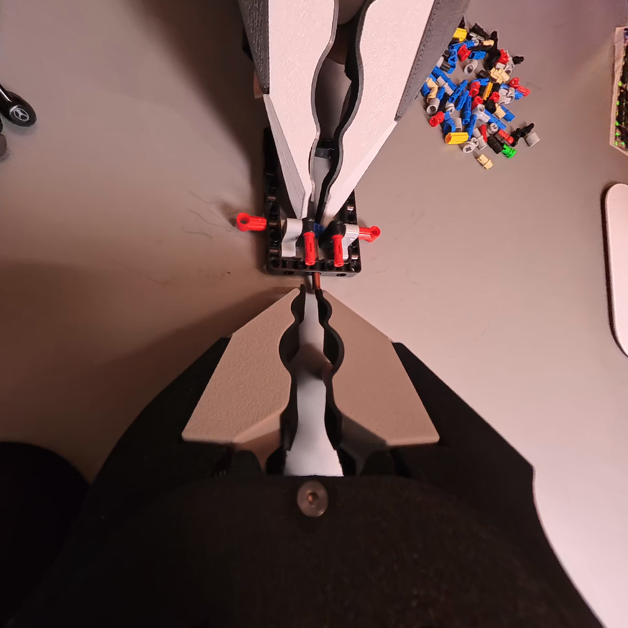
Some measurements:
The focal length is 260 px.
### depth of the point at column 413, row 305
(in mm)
176 millimetres.

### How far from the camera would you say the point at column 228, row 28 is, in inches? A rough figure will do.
7 inches.

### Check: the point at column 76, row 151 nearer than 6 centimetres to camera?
No.

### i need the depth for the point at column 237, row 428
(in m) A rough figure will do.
0.07 metres.

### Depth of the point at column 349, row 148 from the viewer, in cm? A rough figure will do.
13 centimetres.

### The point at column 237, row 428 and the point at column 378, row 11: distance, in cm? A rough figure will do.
15 centimetres.

